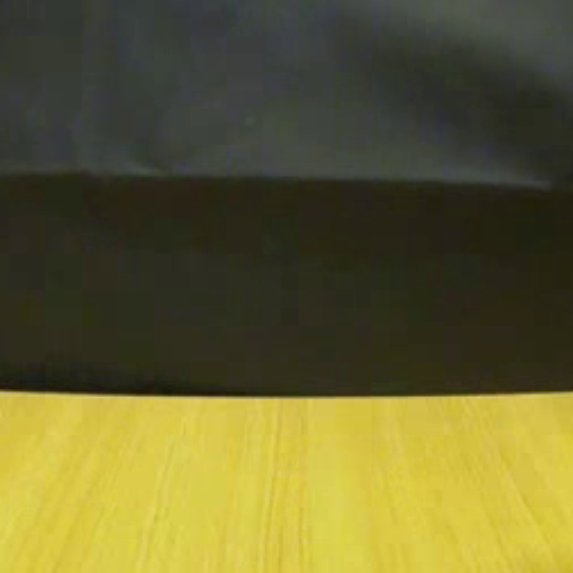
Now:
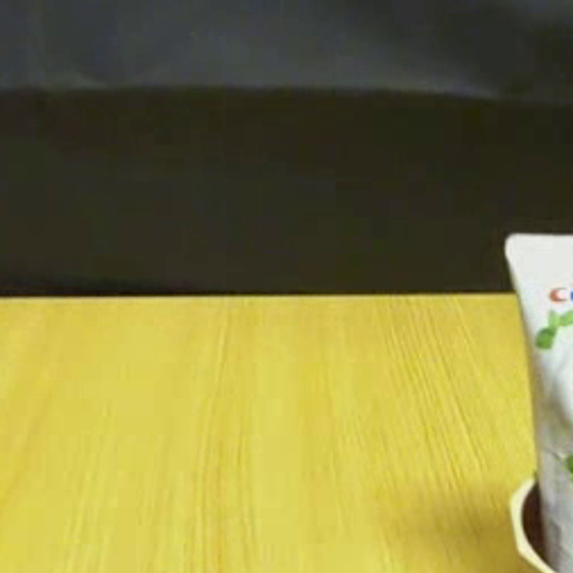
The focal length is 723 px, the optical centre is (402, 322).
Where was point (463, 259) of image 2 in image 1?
[519, 357]
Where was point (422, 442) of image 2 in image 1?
[490, 532]
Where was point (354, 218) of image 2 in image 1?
[407, 311]
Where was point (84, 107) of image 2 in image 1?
[136, 192]
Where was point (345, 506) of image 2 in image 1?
out of view
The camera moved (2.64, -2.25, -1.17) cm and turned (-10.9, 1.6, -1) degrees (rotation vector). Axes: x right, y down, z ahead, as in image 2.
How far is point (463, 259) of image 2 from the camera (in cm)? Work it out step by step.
Match in image 1: (519, 357)
Lens distortion: too large to triangulate
Depth: about 58.4 cm
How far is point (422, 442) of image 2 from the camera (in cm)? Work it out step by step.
Match in image 1: (490, 532)
Lens distortion: too large to triangulate
Depth: about 43.9 cm
